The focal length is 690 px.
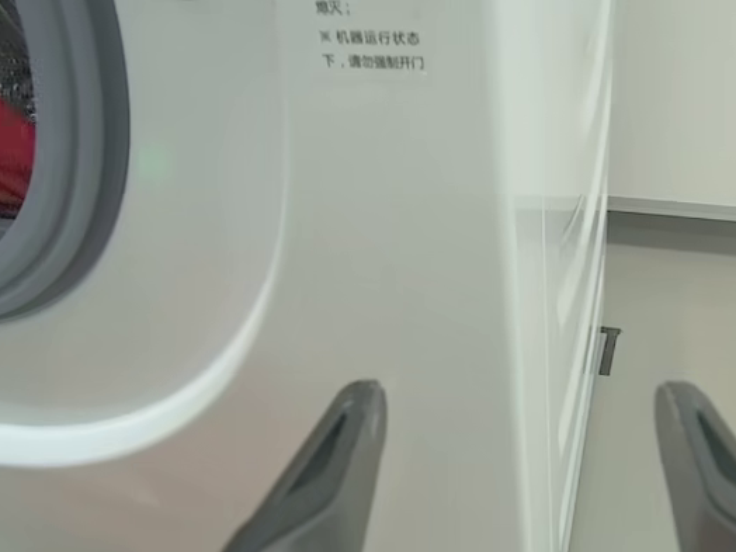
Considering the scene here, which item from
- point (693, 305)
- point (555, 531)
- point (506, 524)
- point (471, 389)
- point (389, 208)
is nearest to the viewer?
point (389, 208)

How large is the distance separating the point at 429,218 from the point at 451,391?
72mm

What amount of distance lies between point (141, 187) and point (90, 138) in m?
0.022

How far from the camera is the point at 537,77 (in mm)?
199

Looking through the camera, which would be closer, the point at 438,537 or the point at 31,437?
the point at 438,537

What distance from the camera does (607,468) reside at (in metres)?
0.560

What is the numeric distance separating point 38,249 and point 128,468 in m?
0.113

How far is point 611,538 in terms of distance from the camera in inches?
19.83

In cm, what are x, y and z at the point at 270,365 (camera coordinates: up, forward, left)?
(-3.4, 26.8, 3.6)

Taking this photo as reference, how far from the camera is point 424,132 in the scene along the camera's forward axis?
0.193 m

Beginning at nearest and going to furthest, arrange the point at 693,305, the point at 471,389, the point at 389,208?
the point at 389,208
the point at 471,389
the point at 693,305

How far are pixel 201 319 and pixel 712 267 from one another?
2.230 ft

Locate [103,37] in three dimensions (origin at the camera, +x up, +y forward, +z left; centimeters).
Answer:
(7.2, 23.1, 7.9)

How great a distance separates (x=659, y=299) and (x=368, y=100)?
0.640 meters

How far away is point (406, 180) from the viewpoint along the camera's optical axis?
20.3 cm

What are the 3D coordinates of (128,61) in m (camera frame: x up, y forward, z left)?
(0.066, 0.235, 0.073)

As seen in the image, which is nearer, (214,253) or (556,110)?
(556,110)

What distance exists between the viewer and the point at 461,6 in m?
0.171

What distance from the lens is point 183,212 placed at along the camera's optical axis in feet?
0.864

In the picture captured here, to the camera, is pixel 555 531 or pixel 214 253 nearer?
pixel 214 253

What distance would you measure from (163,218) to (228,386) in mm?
69

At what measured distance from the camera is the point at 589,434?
23.29 inches

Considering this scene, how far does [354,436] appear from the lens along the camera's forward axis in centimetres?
9.0
